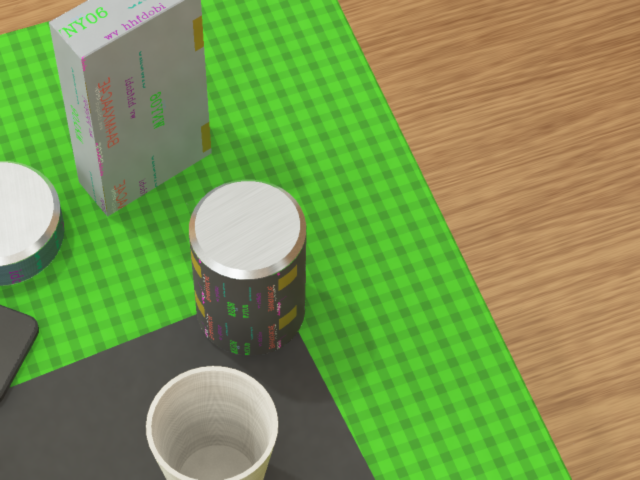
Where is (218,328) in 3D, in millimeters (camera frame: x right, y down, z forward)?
(-67, 58, 1156)

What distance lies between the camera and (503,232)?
6.646ft

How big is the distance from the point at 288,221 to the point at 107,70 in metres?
0.148

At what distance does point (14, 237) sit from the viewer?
1187 millimetres

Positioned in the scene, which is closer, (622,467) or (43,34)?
(43,34)

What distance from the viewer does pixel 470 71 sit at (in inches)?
84.46

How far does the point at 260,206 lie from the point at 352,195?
150mm

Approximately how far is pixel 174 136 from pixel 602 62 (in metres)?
1.049

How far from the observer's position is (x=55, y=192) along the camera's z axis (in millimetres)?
1210

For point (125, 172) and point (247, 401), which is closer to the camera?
point (247, 401)

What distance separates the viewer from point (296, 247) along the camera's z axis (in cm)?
109.9

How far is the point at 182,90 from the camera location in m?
1.181

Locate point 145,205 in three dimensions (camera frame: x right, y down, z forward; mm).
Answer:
(-123, -24, 1243)

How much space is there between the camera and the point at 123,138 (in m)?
1.177

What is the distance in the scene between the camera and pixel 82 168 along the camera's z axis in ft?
4.011

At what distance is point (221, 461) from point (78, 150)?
0.781 feet

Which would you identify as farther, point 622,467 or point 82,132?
point 622,467
